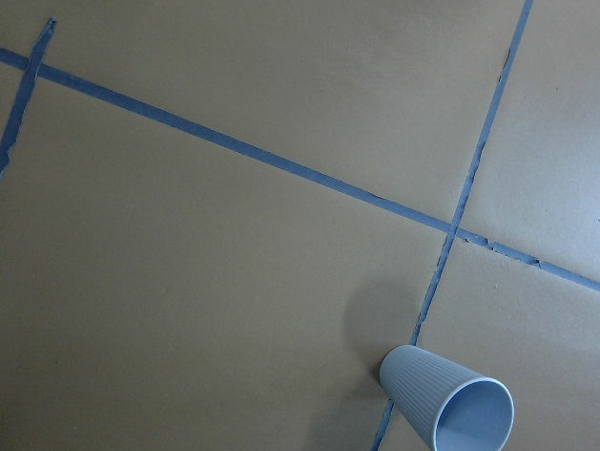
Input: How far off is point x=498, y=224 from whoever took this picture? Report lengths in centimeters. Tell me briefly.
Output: About 48.3 cm.
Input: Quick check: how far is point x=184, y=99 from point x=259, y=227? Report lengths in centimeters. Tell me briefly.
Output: Roughly 12.3 cm.
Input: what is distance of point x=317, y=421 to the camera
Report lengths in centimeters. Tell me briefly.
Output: Maybe 43.6 cm.
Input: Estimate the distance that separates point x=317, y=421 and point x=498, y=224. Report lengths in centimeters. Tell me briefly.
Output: About 28.2 cm, straight-line.
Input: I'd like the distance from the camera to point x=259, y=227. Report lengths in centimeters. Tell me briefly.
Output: Approximately 39.3 cm.
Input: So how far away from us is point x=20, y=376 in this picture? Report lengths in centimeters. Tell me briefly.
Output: Roughly 34.2 cm from the viewpoint.
